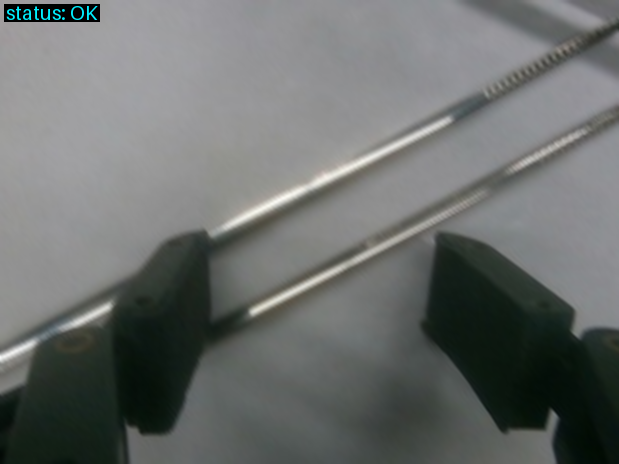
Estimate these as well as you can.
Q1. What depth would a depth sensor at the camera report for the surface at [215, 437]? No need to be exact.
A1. Relative to the camera, the surface at [215, 437] sits at a depth of 105 mm.

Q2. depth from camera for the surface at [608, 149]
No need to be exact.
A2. The camera is separated from the surface at [608, 149] by 114 mm.

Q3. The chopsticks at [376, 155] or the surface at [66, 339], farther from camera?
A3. Between the surface at [66, 339] and the chopsticks at [376, 155], the one that lies farther from the camera is the chopsticks at [376, 155].

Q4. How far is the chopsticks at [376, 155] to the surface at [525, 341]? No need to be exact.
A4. The vector from the chopsticks at [376, 155] to the surface at [525, 341] has a length of 60 mm.

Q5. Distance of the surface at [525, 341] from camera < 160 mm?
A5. Yes.

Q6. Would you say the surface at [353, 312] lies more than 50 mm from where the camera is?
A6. Yes.

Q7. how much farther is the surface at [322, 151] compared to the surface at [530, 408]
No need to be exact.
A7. Compared with the surface at [530, 408], the surface at [322, 151] is farther from the lens by 41 mm.

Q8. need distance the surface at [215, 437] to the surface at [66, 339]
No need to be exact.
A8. The 3D distance between the surface at [215, 437] and the surface at [66, 339] comes to 60 mm.

